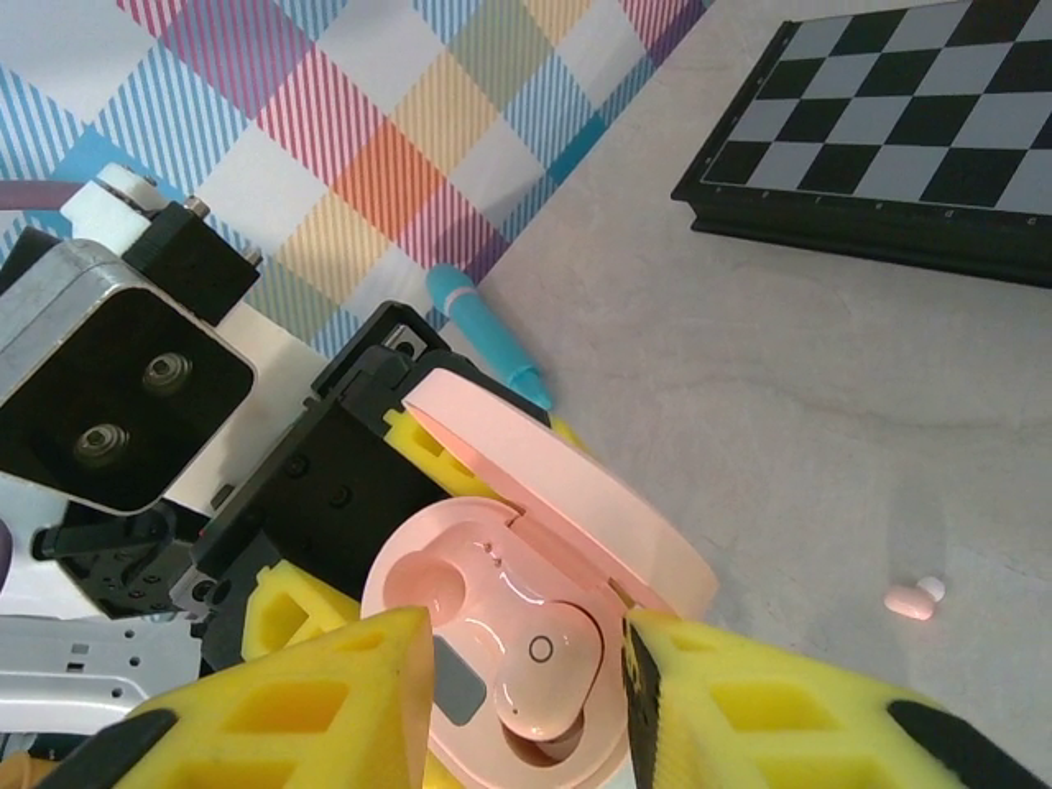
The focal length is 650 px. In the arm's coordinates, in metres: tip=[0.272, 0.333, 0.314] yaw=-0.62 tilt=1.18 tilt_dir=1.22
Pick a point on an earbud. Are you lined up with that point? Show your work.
Earbud: at (543, 686)
Spot straight below the gripper: (583, 664)
Gap right in the image ≈ -0.007 m
Gap up in the image ≈ -0.002 m
Image right, in the arm's axes = (cos(yaw), sin(yaw)) = (cos(-0.62), sin(-0.62)) = (0.814, -0.581)
Image up, in the arm's axes = (-sin(yaw), cos(yaw)) = (0.581, 0.814)
Move = gap right × image right + gap up × image up = -0.007 × (0.814, -0.581) + (-0.002) × (0.581, 0.814) = (-0.007, 0.002) m
New position = tip + move = (0.272, 0.333) + (-0.007, 0.002) = (0.265, 0.335) m
Distance to move = √((-0.007)² + 0.002²) = 0.007 m
Lined up (within 0.02 m)? 0.007 < 0.02, so yes
